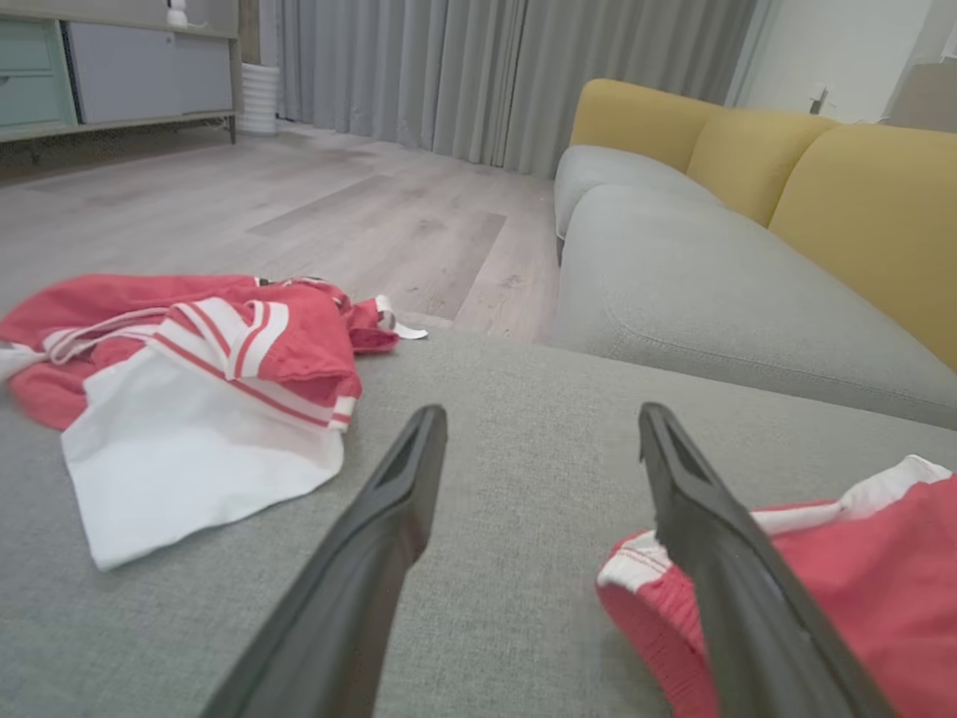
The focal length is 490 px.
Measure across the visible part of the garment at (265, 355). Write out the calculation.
Actual size ≈ 20.6 cm
Endpoints: (62, 434), (388, 309)
Apparent size = √((388 - 62)² + (434 - 309)²) = 349 px
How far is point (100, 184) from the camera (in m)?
1.598
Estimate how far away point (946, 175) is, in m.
0.874
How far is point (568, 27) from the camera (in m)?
3.053
